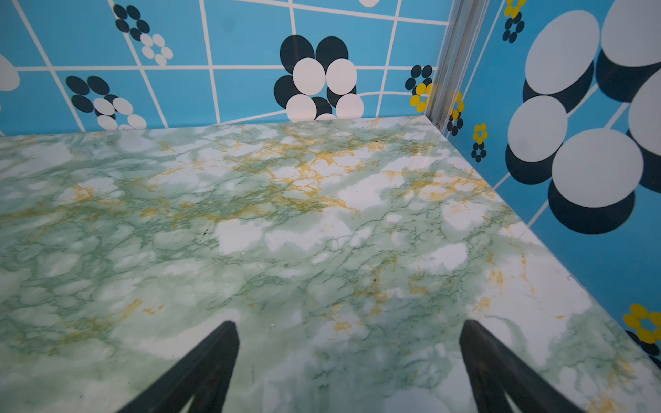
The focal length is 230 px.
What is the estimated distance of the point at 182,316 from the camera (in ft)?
0.57

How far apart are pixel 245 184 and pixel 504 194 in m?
0.37

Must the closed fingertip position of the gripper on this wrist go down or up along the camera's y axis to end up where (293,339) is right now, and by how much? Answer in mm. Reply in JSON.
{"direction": "down", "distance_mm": 42}

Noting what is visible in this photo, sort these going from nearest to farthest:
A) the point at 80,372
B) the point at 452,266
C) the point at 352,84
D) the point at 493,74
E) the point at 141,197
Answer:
the point at 80,372 < the point at 452,266 < the point at 141,197 < the point at 493,74 < the point at 352,84

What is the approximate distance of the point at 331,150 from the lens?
0.34m

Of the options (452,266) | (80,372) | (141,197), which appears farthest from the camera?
(141,197)

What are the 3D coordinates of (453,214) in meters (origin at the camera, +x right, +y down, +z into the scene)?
(0.125, 0.013, 0.264)

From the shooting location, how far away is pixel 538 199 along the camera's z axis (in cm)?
30.3

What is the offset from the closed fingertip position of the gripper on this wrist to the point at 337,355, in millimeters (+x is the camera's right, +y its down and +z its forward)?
(-4, 50, 66)

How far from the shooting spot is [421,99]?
0.47 m

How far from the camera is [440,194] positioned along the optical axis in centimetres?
28.6

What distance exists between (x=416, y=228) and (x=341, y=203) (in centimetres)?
8.5

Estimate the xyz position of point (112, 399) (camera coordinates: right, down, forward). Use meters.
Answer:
(-0.140, 0.111, 0.139)

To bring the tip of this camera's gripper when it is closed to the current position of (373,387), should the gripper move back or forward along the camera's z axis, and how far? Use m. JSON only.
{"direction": "forward", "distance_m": 0.055}

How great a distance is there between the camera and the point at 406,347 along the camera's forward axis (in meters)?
0.17

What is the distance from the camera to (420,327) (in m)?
0.18

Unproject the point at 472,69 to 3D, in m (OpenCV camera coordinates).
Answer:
(0.224, -0.216, 0.402)

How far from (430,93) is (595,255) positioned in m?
0.36

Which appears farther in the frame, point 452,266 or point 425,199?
point 425,199

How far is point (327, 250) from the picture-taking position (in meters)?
0.22

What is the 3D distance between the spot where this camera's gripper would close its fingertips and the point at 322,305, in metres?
0.10

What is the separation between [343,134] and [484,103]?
0.24 metres

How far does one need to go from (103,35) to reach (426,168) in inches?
18.35

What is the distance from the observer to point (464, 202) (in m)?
0.28

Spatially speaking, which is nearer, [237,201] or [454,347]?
[454,347]

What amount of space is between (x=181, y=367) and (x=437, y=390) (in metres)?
0.15

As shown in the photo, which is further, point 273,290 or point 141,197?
point 141,197
